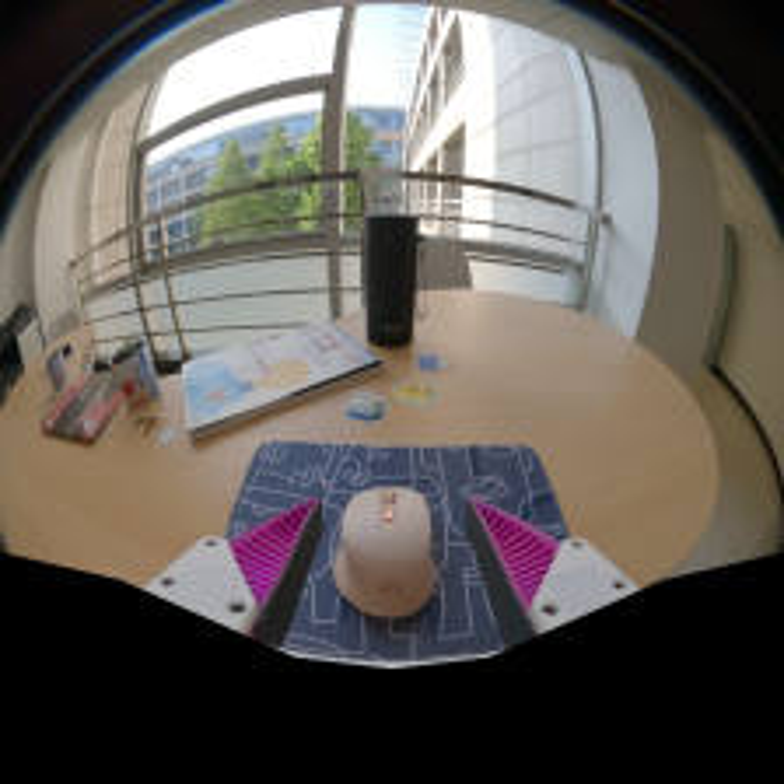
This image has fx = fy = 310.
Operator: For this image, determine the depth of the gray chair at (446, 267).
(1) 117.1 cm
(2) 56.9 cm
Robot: (1) 117.1 cm
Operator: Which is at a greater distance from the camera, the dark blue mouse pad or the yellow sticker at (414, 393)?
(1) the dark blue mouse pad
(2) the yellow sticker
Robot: (2) the yellow sticker
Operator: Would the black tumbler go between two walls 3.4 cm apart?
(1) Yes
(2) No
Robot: (2) No
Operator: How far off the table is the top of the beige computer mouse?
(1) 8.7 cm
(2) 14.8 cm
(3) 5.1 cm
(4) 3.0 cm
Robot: (3) 5.1 cm
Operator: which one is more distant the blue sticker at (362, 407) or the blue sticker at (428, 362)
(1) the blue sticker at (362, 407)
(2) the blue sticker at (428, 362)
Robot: (2) the blue sticker at (428, 362)
